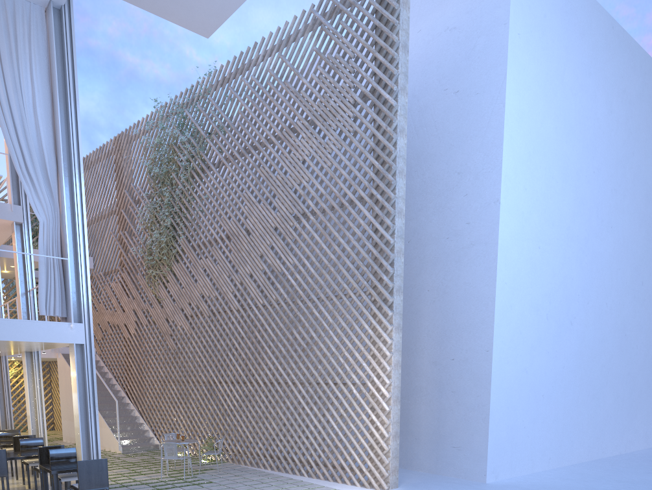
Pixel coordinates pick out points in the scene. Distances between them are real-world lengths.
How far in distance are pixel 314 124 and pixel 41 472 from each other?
3.89 metres

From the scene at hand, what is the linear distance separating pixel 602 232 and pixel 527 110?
1828mm

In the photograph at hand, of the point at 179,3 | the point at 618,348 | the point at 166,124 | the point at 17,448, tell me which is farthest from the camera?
the point at 166,124

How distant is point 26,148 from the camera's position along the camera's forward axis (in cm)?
466

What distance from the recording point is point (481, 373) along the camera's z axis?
484 cm

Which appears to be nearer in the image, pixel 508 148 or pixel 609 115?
pixel 508 148

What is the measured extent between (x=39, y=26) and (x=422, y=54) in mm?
3298

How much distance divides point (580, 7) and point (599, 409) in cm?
400

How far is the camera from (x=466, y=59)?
18.7 feet

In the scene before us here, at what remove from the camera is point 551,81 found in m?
5.83

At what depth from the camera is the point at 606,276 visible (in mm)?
6395

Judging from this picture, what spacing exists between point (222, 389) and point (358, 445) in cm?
206

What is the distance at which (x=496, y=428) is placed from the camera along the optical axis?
4727mm

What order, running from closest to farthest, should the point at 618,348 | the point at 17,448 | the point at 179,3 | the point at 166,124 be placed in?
the point at 17,448, the point at 179,3, the point at 618,348, the point at 166,124

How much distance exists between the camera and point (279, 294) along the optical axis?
5535 mm

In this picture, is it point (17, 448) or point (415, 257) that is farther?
point (415, 257)

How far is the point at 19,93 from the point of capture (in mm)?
4743

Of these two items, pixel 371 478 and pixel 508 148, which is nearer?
pixel 371 478

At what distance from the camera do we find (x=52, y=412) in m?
9.26

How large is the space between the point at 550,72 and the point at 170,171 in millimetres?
4113

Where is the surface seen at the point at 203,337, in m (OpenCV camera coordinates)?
(-1.44, 1.02, 6.36)

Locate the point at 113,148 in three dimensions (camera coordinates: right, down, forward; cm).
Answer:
(-291, -121, 837)

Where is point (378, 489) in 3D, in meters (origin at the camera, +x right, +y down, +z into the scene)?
(0.45, 1.97, 4.20)
